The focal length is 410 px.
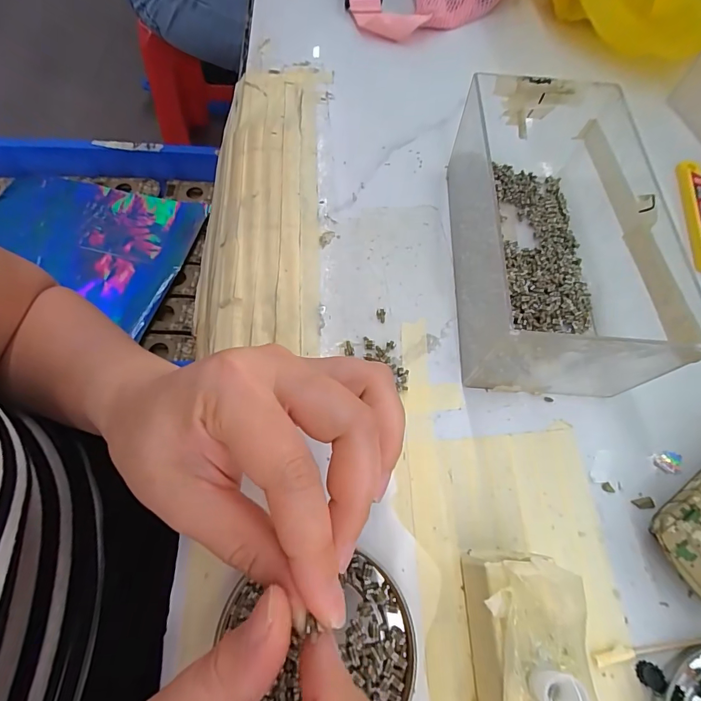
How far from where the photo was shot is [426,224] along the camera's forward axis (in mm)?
282

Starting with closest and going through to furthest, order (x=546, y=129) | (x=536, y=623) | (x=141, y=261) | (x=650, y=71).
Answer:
(x=536, y=623)
(x=546, y=129)
(x=650, y=71)
(x=141, y=261)

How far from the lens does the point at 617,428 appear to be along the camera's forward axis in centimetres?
22.9

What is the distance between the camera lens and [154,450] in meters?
0.146

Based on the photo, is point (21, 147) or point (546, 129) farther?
point (21, 147)

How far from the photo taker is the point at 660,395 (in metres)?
0.236

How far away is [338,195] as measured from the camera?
289 mm

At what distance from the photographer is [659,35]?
34.7 centimetres

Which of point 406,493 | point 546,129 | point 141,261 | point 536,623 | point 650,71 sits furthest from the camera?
point 141,261

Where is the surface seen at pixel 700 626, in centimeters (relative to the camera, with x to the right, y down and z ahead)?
(15.5, 12.2, 19.1)

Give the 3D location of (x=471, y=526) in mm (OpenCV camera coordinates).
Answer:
(58, 84, 204)

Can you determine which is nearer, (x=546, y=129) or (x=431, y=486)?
(x=431, y=486)

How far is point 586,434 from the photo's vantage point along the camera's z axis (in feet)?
0.744

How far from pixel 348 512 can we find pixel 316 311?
0.451ft

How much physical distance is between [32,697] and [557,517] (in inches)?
10.90

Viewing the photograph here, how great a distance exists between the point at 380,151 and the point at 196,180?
0.446 meters

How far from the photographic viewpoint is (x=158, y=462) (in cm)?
14.6

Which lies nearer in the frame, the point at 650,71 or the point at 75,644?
the point at 75,644

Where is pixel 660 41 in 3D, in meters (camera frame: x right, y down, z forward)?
(0.271, -0.272, 0.350)

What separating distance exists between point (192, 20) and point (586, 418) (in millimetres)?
955

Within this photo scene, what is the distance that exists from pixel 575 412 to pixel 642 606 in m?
0.090

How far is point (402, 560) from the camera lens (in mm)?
195

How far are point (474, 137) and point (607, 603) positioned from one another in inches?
10.84
